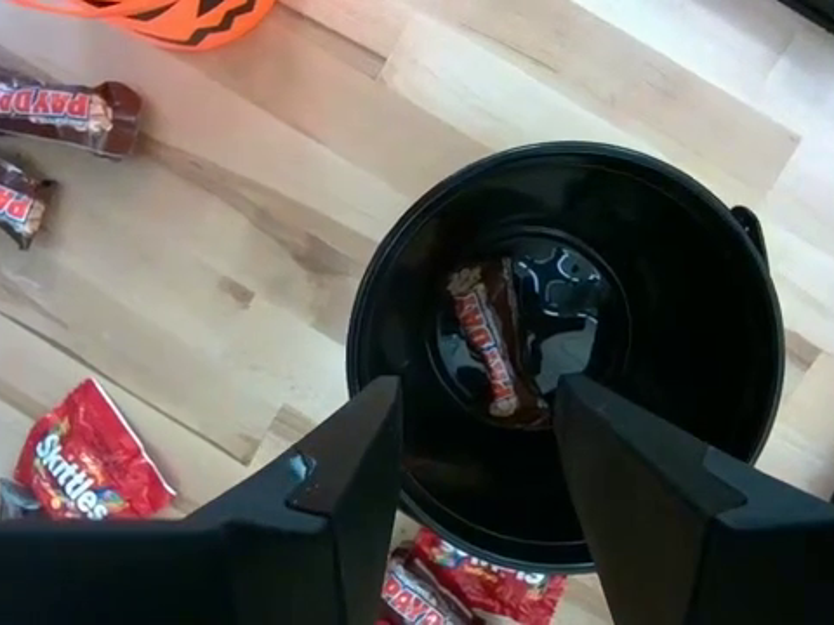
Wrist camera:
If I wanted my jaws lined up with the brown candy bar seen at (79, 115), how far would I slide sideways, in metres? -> Probably 0.197 m to the left.
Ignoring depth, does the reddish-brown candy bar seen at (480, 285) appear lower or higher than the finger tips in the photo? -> The reddish-brown candy bar seen at (480, 285) is higher in the photo.
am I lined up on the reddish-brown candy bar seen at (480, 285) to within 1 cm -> nope
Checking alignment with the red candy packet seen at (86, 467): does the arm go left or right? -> Left, I think.
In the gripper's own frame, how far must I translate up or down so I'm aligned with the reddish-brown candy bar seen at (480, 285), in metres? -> Move 0.031 m down.
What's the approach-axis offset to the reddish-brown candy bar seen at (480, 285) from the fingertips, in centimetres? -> Roughly 17.2 cm ahead of the tips.
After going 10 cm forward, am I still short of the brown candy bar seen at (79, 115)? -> yep
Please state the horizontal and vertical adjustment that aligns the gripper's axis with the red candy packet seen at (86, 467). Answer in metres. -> Move 0.206 m to the left and 0.133 m down.
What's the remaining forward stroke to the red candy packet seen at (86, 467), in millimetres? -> Around 162 mm to go.
